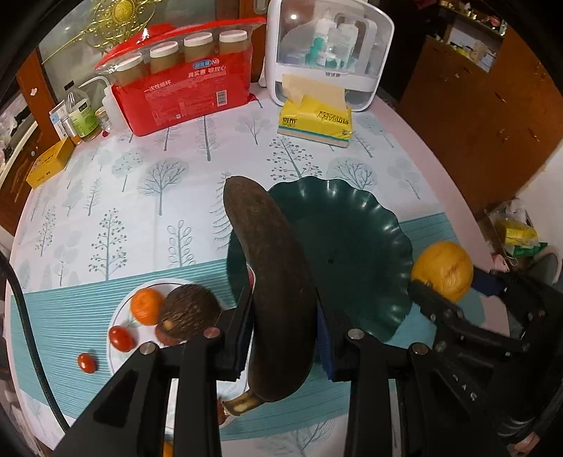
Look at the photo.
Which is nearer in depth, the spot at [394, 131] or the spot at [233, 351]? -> the spot at [233, 351]
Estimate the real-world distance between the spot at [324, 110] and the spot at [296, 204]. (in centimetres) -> The distance is about 19.5 cm.
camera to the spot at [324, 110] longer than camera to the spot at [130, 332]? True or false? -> true
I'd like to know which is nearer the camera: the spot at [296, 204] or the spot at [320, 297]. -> The spot at [320, 297], I think.
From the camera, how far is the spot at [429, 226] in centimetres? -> 30.7 cm or so.
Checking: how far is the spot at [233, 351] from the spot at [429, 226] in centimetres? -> Approximately 36.8 cm.
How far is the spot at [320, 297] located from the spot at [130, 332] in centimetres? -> Somewhere around 25.0 cm.
